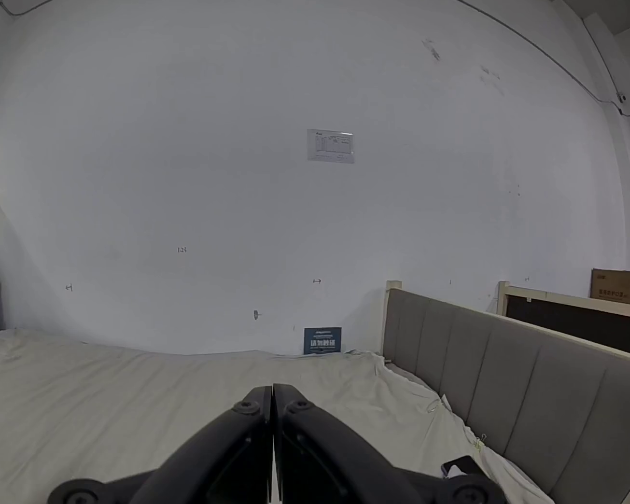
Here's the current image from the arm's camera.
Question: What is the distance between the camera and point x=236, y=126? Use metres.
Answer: 1.161 metres

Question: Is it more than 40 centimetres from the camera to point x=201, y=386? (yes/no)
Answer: yes

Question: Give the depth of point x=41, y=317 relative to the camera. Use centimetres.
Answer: 92.7 centimetres

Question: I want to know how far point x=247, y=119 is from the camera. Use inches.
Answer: 46.1 inches

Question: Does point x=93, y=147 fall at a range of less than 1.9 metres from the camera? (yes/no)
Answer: yes

